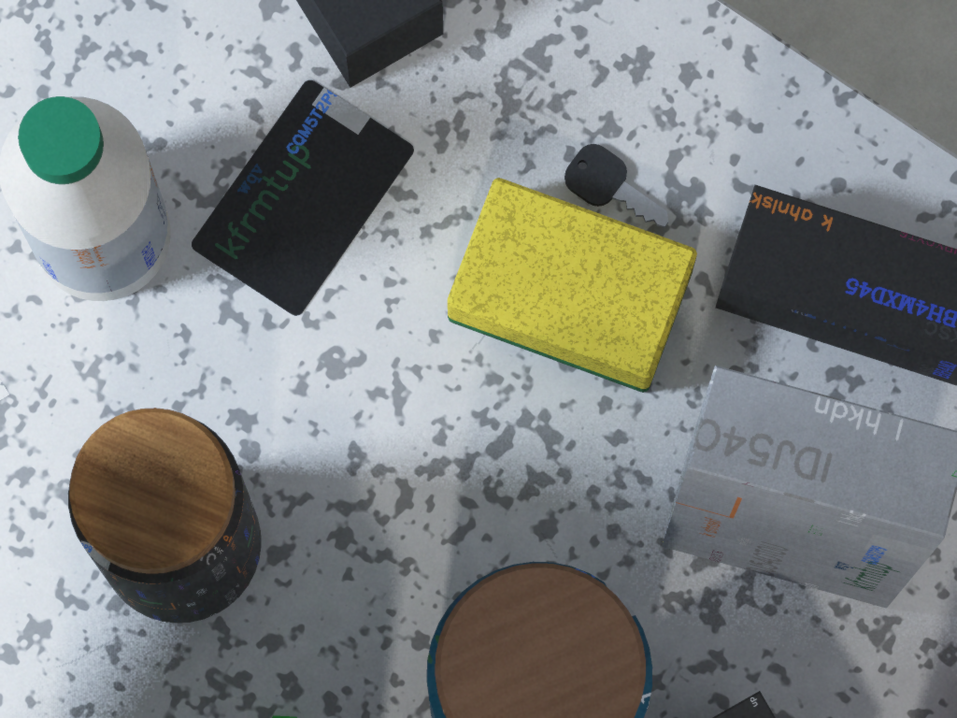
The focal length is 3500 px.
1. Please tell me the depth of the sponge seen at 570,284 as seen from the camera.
That's 1.39 m.
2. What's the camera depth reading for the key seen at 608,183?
1.42 m from the camera.
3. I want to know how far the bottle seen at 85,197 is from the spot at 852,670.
Straight line: 0.36 m.
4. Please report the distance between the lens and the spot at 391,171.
Around 1.43 m.
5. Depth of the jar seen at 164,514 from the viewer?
About 1.26 m from the camera.
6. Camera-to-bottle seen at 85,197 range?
Close to 1.30 m.
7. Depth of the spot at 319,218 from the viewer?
About 1.42 m.
